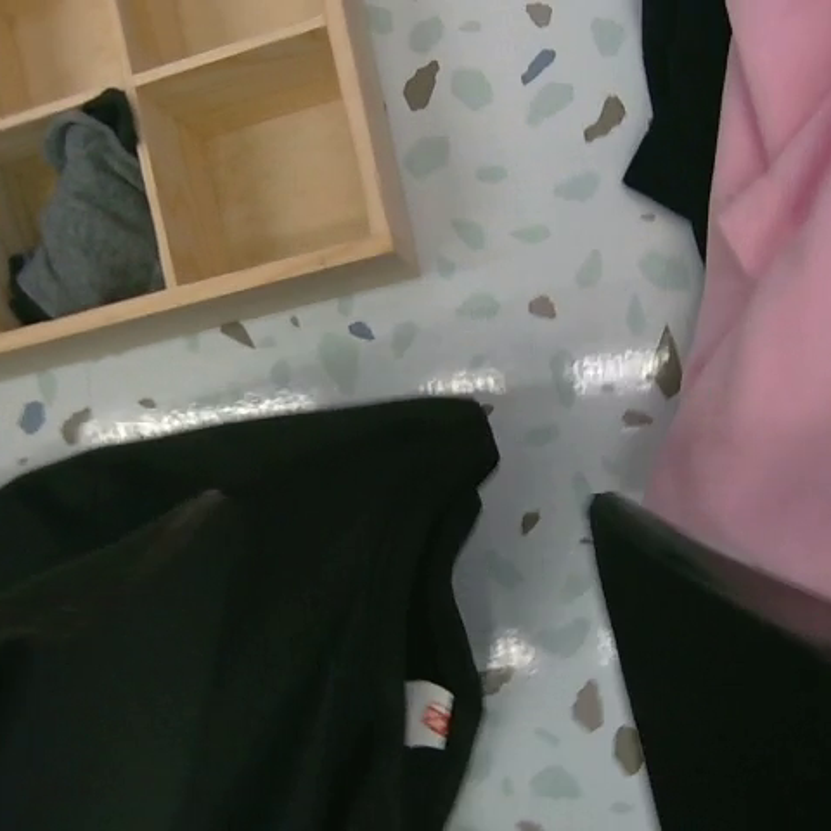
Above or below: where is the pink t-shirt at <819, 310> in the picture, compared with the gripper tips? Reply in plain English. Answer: In the picture, the pink t-shirt at <819, 310> is above the gripper tips.
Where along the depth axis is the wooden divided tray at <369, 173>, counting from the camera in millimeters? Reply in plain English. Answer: The camera sees the wooden divided tray at <369, 173> at a depth of 222 mm.
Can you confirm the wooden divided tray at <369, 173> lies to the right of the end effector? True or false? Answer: false
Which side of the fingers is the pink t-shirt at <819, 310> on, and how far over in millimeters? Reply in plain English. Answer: The off-center distance of the pink t-shirt at <819, 310> from the gripper centerline is 118 mm to the right.
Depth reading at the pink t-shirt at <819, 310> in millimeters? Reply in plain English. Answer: The pink t-shirt at <819, 310> sits 195 mm from the camera.
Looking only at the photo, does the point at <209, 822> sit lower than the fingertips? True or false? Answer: True.
